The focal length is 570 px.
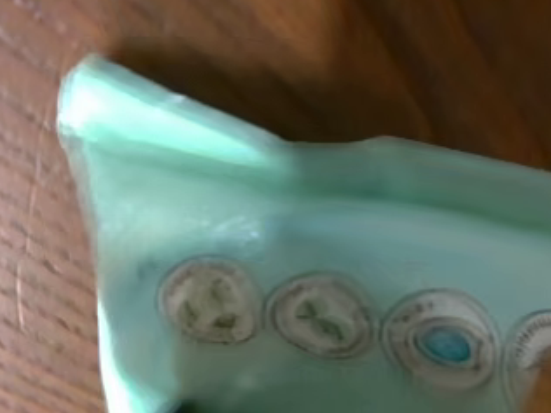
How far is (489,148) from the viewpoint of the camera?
107 mm

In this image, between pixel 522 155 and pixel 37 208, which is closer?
pixel 37 208

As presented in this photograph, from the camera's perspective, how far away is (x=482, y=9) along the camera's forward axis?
9.7 cm

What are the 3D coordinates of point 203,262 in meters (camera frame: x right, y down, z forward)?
(-0.011, 0.009, 0.090)

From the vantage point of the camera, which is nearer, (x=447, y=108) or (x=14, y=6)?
(x=14, y=6)

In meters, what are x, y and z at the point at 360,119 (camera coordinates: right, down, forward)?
(0.015, -0.015, 0.098)

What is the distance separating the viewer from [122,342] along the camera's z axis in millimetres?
91

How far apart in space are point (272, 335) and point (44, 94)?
49 mm

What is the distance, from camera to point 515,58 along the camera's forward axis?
102 millimetres

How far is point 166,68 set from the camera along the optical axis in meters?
0.087

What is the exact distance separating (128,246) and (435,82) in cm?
5.9

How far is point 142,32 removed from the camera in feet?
0.277

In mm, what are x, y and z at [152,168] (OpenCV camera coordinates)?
(-18, -6, 88)

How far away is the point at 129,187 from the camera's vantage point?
0.289ft

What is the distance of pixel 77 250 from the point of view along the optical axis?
92mm

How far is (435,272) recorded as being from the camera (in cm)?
10.0

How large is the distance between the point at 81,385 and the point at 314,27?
0.240 ft

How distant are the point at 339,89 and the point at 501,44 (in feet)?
0.104

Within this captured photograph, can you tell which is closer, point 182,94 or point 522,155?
point 182,94

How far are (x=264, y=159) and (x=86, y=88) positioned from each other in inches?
1.10
